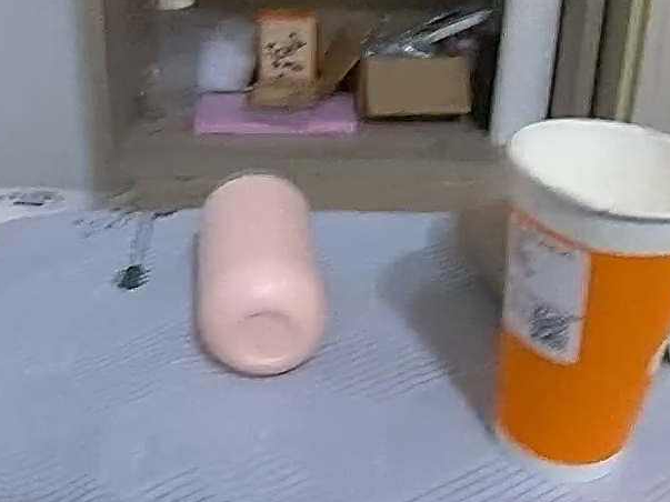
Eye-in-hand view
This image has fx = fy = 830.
<question>If paper is unrolled rightward across the image from beyond both, which of the orange paper cup or the pink bottle seen at column 259, row 294 vanishes under it second?</question>
<answer>the orange paper cup</answer>
<question>Which has fewer pixel columns between it and the image's right edge: the pink bottle seen at column 259, row 294 or the orange paper cup?</question>
<answer>the orange paper cup</answer>
<question>Scanning the photo from top to bottom, which of the pink bottle seen at column 259, row 294 or the orange paper cup would you reach last?</question>
<answer>the orange paper cup</answer>
